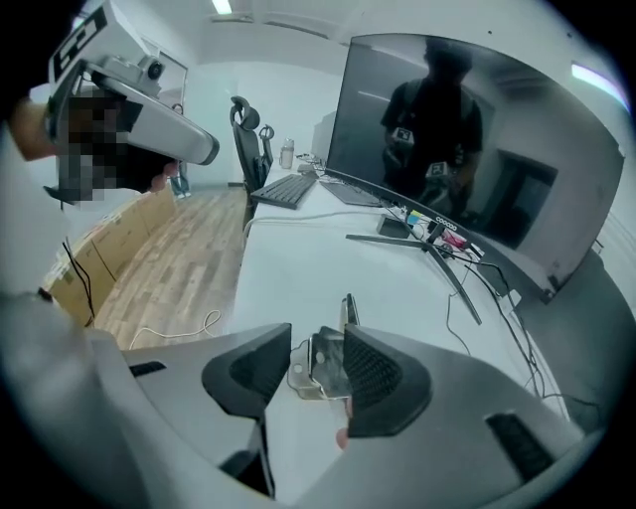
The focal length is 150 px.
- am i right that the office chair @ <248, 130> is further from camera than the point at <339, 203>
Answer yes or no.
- Yes.
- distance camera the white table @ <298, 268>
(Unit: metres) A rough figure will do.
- The depth is 0.24 m.
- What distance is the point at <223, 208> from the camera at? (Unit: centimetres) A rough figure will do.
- Close to 196 cm.
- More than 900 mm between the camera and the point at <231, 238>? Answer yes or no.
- Yes.
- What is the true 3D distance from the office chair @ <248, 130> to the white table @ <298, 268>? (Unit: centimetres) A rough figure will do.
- ~94 cm
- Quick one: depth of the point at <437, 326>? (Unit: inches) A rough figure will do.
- Around 7 in.
